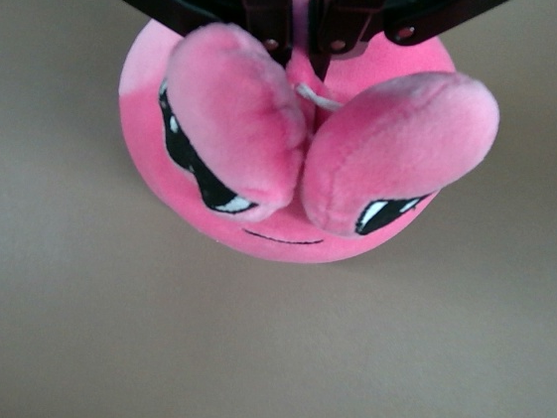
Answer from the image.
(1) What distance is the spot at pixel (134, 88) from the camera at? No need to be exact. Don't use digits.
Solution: seventeen centimetres
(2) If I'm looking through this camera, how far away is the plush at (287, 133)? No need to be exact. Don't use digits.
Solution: eleven centimetres
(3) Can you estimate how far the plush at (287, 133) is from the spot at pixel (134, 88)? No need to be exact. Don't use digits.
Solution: nine centimetres
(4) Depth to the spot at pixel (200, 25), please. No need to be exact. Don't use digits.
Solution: eleven centimetres
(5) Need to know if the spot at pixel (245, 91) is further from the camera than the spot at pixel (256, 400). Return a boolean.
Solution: false
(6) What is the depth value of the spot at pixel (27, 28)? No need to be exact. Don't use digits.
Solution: twenty-eight centimetres
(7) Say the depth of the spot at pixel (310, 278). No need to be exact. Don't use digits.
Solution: twenty-seven centimetres
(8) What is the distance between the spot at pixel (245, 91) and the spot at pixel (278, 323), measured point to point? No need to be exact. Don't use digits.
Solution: nineteen centimetres
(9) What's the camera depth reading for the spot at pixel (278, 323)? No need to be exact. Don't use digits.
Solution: twenty-six centimetres
